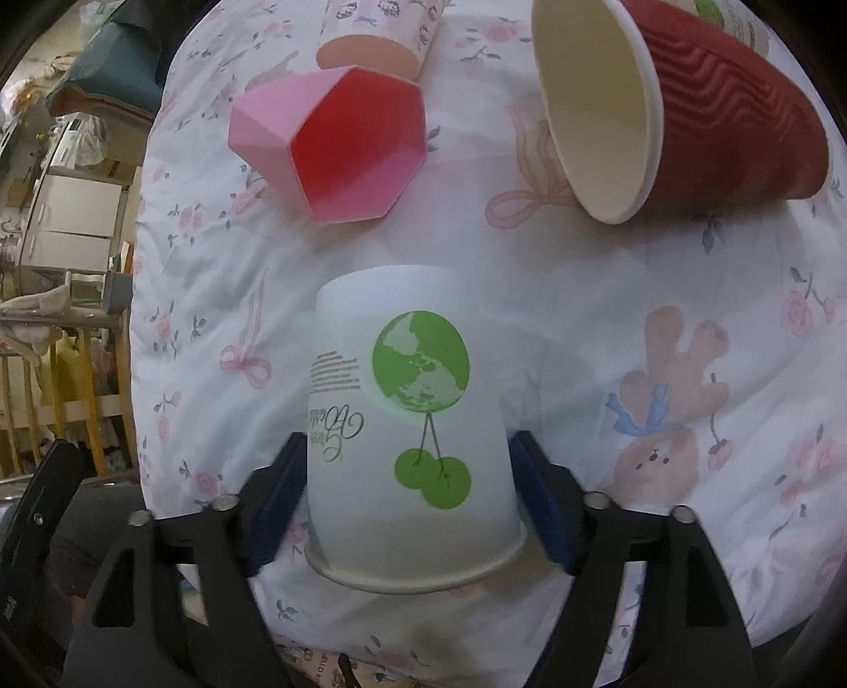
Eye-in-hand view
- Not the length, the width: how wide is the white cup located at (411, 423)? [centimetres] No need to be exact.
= 6
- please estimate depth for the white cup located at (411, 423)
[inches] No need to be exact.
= 3
